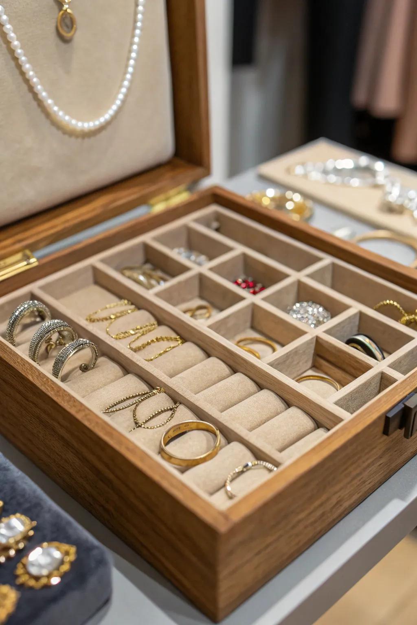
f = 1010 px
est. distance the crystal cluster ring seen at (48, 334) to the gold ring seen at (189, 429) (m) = 0.067
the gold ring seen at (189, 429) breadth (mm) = 22
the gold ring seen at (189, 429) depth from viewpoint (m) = 0.366
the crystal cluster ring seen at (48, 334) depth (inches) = 15.2
